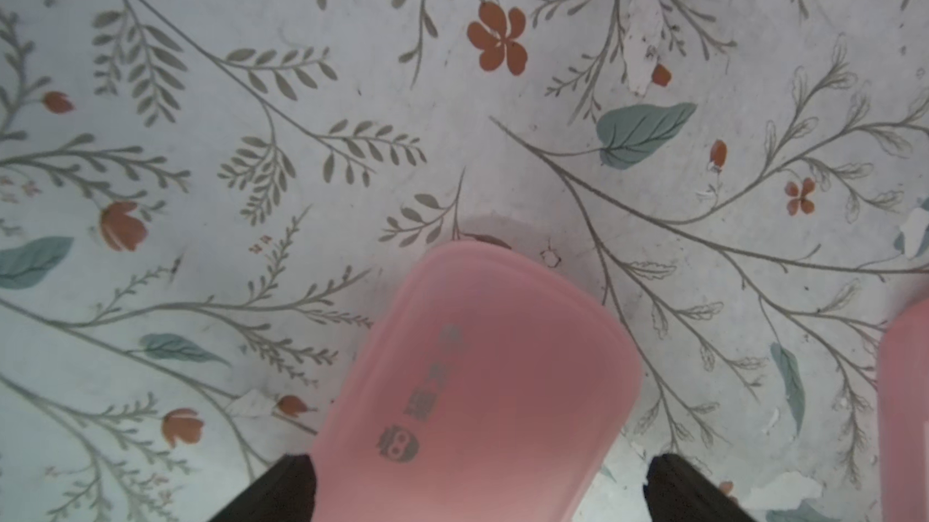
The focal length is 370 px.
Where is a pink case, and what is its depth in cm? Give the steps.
Pixel: (481, 409)
Edges: (342, 391), (571, 515)
Size in pixels = sqrt((571 - 342)^2 + (515 - 391)^2) = 260 px
Physical size: about 8.3 cm
Depth = focal length * physical size / size in pixels = 370 * 8.3 / 260 = 11.8 cm
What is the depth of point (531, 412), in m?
0.115
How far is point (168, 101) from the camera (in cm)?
9.8
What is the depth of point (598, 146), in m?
0.111
